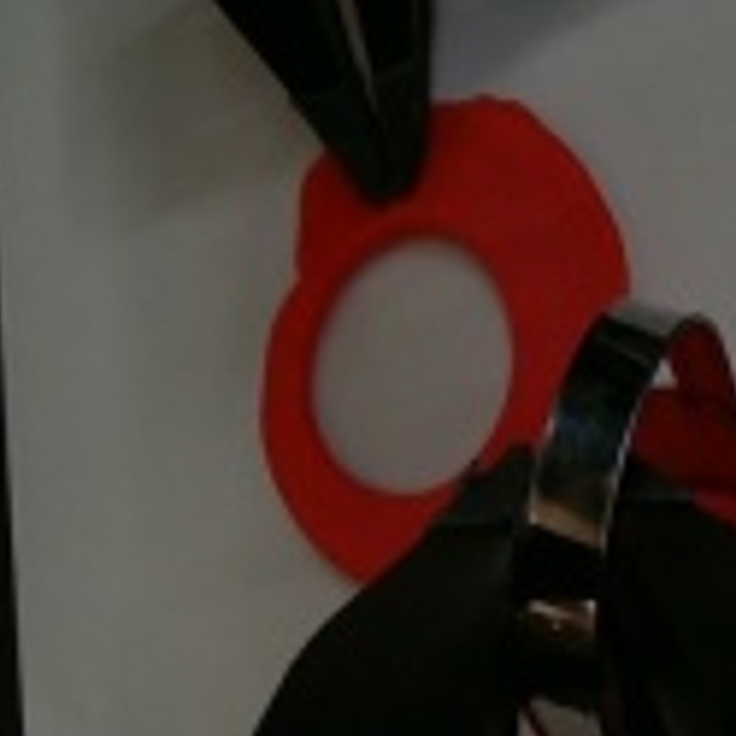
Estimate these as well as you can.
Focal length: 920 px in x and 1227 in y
How far from the camera would you say the surface at (67, 609) is, in centimeters? No need to be exact. Leave out the unit.
Answer: 24
Which is at less depth: the surface at (14, 91) or the surface at (709, 544)?
Answer: surface at (709, 544)
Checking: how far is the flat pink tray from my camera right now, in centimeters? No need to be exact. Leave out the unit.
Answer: no flat pink tray visible
Estimate depth: the round metal cutter. (Unit: centimeters) No need to be exact. Leave out the unit.
Answer: 10
